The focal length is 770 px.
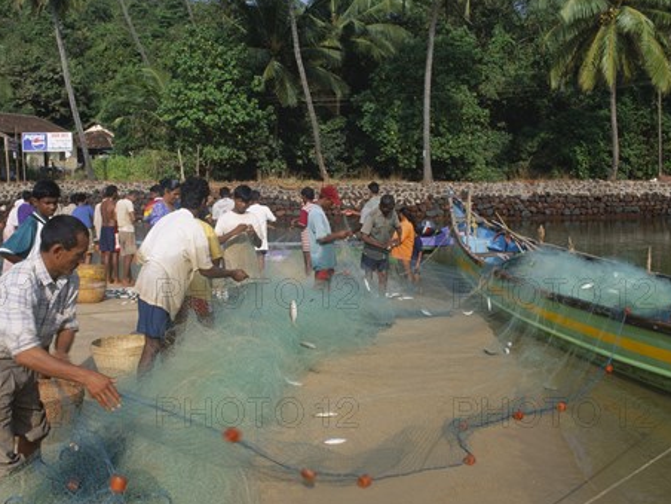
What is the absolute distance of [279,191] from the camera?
28.1 metres

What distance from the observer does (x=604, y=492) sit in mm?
5165

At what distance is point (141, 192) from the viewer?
93.6 ft

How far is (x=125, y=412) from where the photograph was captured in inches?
145

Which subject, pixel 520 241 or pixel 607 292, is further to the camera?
pixel 520 241

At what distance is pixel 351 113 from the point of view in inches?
1306

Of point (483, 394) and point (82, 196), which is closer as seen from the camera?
point (483, 394)

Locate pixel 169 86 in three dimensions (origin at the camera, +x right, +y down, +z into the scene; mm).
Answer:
(-6047, -6020, 27799)

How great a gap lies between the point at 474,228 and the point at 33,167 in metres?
31.3

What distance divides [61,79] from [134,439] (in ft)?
136

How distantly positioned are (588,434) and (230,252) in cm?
409

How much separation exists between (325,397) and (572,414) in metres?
2.31

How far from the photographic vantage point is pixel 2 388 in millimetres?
3614

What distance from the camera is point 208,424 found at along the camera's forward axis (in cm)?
398

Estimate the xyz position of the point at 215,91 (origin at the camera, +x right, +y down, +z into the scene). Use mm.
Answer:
(-4268, -5725, 27241)

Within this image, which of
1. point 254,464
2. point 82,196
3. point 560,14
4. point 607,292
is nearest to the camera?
point 254,464

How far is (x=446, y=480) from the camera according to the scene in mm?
5442

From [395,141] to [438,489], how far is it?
24.9m

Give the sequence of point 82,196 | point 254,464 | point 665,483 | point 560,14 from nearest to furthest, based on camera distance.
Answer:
1. point 254,464
2. point 665,483
3. point 82,196
4. point 560,14

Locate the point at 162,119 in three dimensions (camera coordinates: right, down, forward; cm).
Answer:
(-638, -487, 2806)

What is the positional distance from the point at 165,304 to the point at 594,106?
98.6 feet

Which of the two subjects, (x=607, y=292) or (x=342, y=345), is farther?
(x=607, y=292)

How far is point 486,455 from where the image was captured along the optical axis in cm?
593
